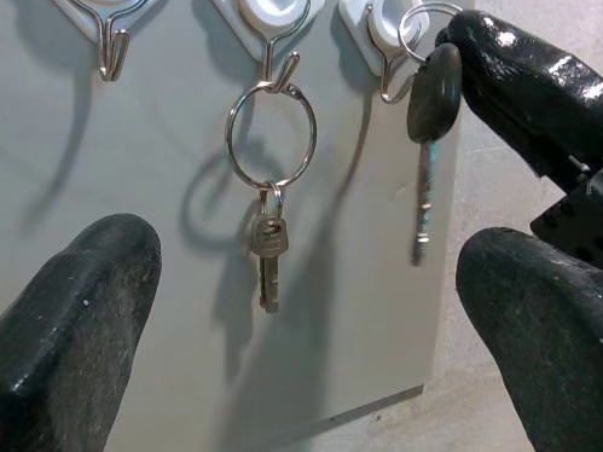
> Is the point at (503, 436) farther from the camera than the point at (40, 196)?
Yes.
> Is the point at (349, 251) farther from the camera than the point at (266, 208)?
Yes.
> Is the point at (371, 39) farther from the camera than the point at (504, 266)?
Yes.
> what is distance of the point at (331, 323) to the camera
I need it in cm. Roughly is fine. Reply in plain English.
Roughly 25 cm.
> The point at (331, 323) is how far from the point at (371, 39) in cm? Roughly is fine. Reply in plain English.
It comes to 14 cm.
